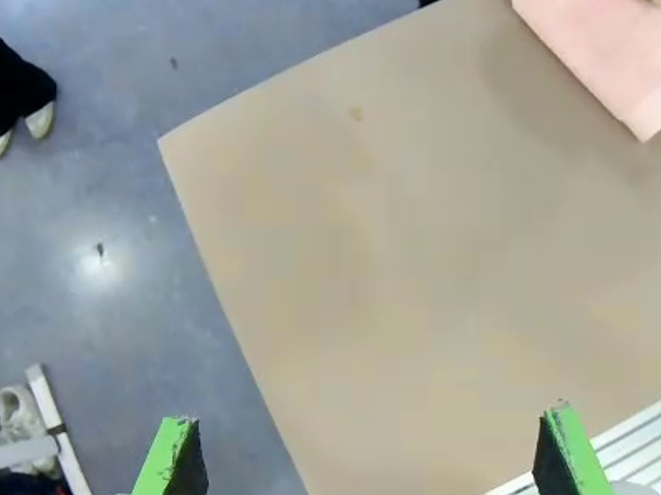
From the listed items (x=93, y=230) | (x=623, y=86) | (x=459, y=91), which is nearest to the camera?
(x=623, y=86)

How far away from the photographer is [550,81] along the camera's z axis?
28.79 inches

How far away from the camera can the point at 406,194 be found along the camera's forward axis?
0.73 metres

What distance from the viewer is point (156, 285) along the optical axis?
170.6 cm

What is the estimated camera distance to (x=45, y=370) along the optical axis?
172.1 centimetres

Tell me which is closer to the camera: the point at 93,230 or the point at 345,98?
the point at 345,98

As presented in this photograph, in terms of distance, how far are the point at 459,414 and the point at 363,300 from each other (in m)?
0.18

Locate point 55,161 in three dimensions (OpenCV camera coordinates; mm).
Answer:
(-903, -283, 1821)

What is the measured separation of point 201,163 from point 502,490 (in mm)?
622

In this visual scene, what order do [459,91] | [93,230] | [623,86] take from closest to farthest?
1. [623,86]
2. [459,91]
3. [93,230]

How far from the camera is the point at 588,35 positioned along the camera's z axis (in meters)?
0.68

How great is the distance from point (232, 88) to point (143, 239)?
524mm

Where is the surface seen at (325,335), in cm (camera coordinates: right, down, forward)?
(-0.7, 10.6, 72.2)

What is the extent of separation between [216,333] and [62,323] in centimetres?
51.7

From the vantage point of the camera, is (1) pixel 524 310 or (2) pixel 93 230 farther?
(2) pixel 93 230

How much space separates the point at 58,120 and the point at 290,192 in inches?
56.42

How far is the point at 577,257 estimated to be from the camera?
2.271 ft

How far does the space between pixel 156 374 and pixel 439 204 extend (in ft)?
3.99

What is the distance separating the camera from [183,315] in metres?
1.68

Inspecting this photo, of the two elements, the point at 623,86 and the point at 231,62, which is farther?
the point at 231,62

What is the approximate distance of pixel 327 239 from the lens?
2.429 ft

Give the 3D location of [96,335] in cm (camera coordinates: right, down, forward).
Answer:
(-70.7, 26.0, 171.2)

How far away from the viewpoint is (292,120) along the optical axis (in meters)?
0.77
